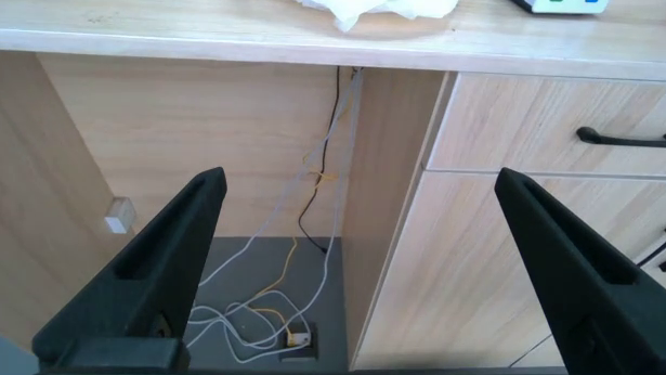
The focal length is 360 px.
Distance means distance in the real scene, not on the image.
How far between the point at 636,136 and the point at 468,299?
39.9cm

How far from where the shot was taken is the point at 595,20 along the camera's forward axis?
0.421 metres

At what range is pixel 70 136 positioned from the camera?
0.926m

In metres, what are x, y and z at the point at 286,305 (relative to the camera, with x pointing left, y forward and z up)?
(0.147, 1.138, -0.374)

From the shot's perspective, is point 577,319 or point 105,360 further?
point 577,319

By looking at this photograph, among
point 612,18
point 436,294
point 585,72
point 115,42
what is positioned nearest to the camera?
point 115,42

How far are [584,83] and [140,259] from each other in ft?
1.376

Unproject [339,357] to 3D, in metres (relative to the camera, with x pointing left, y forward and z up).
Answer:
(-0.020, 1.055, -0.502)

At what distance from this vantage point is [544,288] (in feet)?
0.338

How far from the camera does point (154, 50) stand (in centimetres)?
31.0

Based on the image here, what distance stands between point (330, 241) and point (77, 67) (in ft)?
2.867

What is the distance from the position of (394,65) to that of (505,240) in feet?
1.159

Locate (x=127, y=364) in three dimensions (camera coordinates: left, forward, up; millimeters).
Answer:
(36, 63, -31)

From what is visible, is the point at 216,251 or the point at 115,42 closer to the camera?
the point at 115,42

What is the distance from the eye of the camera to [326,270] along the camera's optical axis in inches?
47.97

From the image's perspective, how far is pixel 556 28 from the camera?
390mm

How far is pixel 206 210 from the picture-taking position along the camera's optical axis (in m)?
0.114

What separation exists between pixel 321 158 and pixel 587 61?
0.755 meters

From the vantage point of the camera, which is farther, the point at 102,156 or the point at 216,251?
the point at 216,251

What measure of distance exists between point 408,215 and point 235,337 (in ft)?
2.672

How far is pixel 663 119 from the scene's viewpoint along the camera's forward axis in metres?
0.390

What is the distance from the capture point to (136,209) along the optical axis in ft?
3.875

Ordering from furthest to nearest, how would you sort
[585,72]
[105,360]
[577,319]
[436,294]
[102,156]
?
[102,156]
[436,294]
[585,72]
[577,319]
[105,360]
